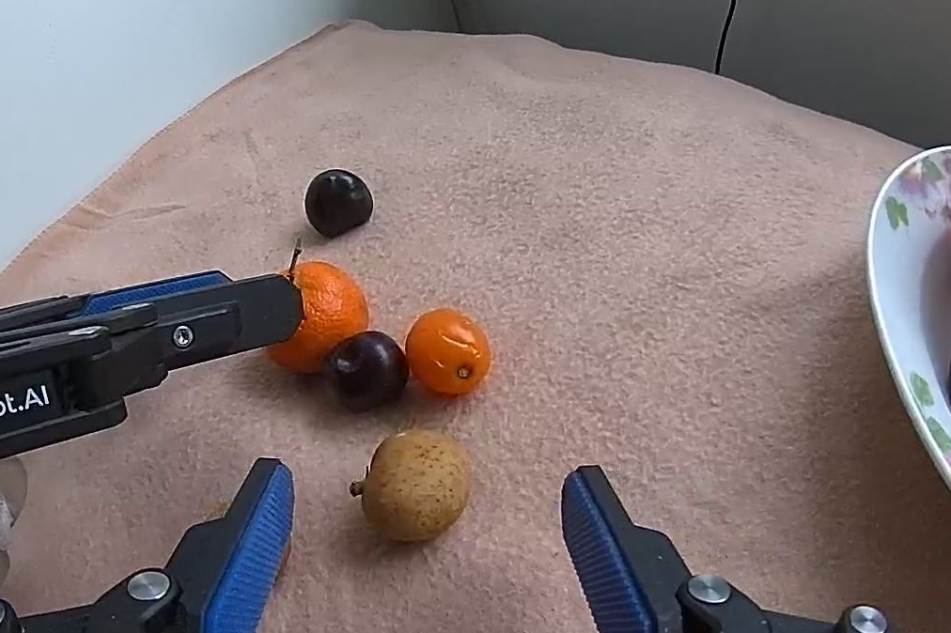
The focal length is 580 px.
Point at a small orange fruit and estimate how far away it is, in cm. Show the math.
Position in the image: (446, 352)
Endpoints: (437, 308), (459, 396)
Size in the image = sqrt((459 - 437)**2 + (396 - 308)**2) = 91 px
Physical size ~ 2.7 cm
Depth = focal length * physical size / size in the image = 580 * 2.7 / 91 = 17.2 cm
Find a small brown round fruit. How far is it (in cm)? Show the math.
Position in the image: (415, 486)
Endpoints: (382, 536), (449, 436)
Size in the image = sqrt((449 - 382)**2 + (536 - 436)**2) = 120 px
Physical size ~ 3.0 cm
Depth = focal length * physical size / size in the image = 580 * 3.0 / 120 = 14.5 cm
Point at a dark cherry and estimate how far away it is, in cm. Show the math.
Position in the image: (366, 371)
Endpoints: (333, 386), (405, 355)
Size in the image = sqrt((405 - 333)**2 + (386 - 355)**2) = 78 px
Physical size ~ 2.4 cm
Depth = focal length * physical size / size in the image = 580 * 2.4 / 78 = 17.8 cm
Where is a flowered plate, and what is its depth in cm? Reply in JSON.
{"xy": [897, 261], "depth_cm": 12.8}
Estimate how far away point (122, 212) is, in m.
0.306
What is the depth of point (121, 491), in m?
0.177
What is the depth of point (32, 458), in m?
0.196
